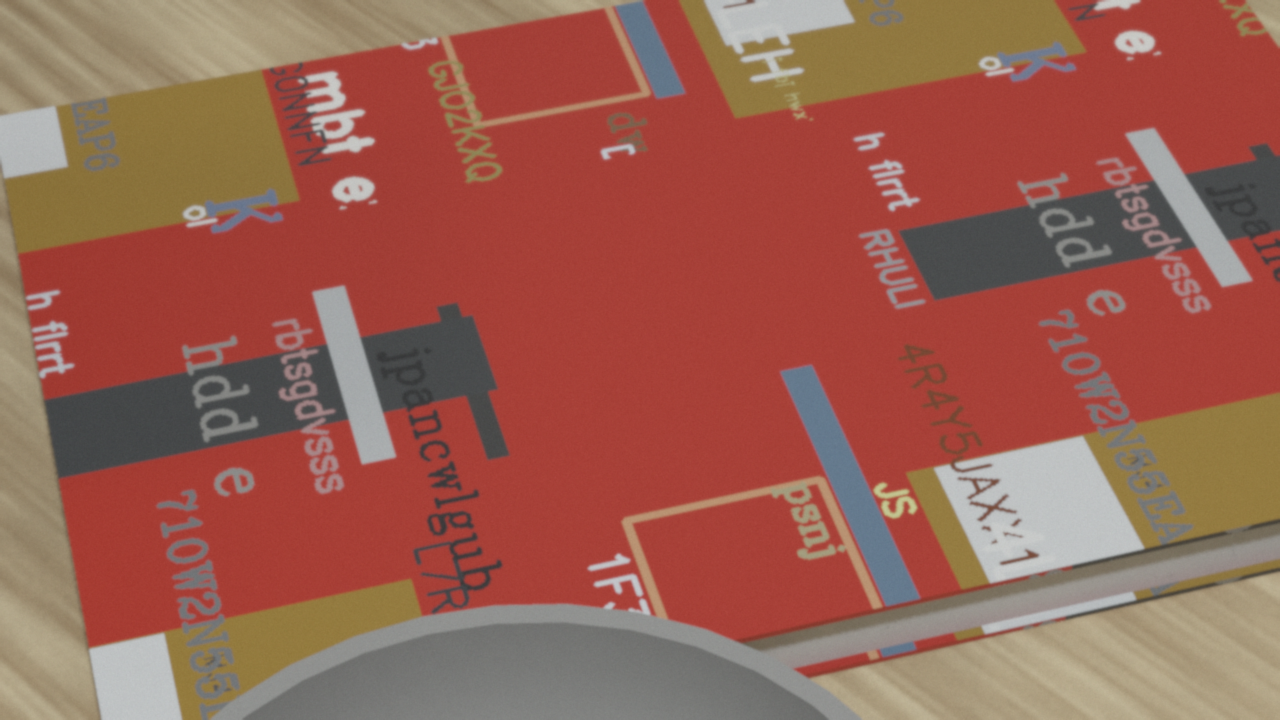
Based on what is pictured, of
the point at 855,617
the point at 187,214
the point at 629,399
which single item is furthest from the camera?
the point at 187,214

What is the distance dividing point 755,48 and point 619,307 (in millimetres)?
66

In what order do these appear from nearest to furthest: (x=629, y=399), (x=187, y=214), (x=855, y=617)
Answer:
1. (x=855, y=617)
2. (x=629, y=399)
3. (x=187, y=214)

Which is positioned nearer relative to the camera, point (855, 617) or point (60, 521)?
point (855, 617)

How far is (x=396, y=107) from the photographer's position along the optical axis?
462mm

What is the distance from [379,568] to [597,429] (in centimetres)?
3.9

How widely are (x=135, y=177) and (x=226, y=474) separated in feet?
0.22

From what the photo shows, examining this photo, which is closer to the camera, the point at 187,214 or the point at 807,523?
the point at 807,523

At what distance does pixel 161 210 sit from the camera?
0.44m

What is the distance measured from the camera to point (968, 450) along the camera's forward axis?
0.40m

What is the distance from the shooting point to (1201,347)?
0.42 metres

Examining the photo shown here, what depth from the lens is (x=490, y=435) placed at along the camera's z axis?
40.7 centimetres

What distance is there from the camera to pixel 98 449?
0.41 m

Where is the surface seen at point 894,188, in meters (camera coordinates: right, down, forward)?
(0.039, -0.027, 0.445)

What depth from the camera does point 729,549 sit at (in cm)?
39.1

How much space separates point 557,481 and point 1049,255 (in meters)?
0.09

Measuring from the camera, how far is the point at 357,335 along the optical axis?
42.3 cm

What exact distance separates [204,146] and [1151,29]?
0.510ft

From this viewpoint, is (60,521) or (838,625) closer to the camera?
(838,625)

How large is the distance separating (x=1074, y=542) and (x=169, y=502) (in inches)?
4.91

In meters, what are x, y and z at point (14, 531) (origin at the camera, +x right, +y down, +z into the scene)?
(-0.089, 0.025, 0.411)

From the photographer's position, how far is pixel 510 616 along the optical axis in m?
0.35

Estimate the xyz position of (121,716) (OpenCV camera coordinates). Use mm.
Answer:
(-67, 46, 371)
